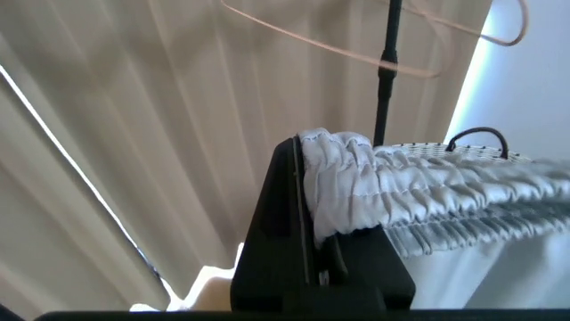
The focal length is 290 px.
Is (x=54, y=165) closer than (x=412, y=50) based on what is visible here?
Yes

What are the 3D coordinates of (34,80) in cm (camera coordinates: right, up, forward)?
(-43.9, 13.7, 51.2)

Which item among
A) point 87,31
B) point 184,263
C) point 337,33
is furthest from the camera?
point 184,263

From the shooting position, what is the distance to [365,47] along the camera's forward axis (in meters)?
0.843

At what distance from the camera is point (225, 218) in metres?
0.951

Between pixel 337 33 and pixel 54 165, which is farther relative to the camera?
pixel 337 33

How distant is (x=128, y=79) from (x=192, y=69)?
0.132 m

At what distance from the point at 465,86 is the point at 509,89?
0.522 ft

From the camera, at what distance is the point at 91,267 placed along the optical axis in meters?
0.826

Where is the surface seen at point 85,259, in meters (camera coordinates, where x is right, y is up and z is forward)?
(-0.550, -0.283, 0.803)

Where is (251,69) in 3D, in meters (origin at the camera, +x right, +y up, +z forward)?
(-0.075, 0.220, 0.715)

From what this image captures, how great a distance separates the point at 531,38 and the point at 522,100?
0.712 feet

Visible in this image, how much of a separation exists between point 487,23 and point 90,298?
1597 millimetres

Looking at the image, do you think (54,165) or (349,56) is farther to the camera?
(349,56)

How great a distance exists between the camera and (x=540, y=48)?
0.958 m

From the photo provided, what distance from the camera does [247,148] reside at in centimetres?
80.3

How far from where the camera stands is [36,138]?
1.844ft

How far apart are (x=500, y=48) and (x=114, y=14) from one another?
1.215 m

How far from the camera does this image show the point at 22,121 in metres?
0.539

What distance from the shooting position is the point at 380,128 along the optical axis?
24.64 inches

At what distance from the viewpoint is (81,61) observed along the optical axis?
54.6 cm

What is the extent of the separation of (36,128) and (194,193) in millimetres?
374

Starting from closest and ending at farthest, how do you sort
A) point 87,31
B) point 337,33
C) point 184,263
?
point 87,31 < point 337,33 < point 184,263
